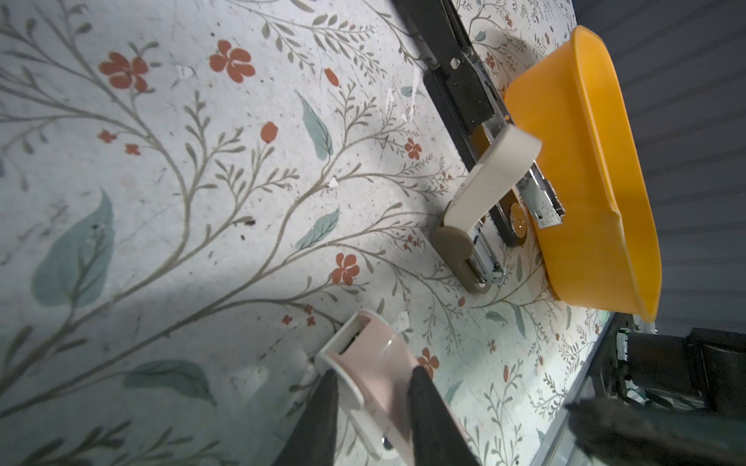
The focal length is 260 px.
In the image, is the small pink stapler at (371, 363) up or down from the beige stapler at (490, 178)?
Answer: down
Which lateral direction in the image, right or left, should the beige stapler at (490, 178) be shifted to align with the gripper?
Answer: left
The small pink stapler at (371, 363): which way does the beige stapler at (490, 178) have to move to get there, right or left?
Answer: left
